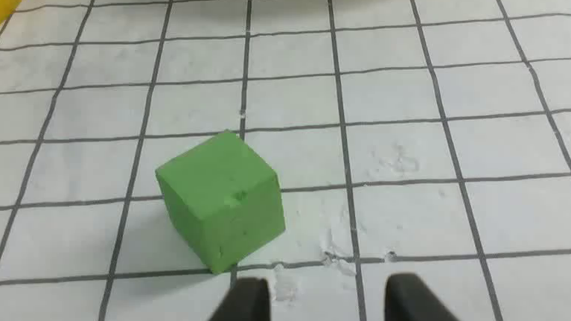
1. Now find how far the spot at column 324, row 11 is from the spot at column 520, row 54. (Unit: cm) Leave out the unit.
11.4
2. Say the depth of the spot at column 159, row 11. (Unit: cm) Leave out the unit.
40.8
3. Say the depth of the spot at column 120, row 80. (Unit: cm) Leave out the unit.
36.1
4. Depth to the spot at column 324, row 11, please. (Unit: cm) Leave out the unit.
39.4
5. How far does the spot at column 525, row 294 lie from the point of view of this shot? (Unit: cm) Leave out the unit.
24.7
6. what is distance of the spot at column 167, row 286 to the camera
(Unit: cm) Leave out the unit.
26.3
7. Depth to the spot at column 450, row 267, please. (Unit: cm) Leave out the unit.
25.8
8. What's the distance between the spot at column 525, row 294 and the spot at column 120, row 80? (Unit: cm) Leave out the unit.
22.8
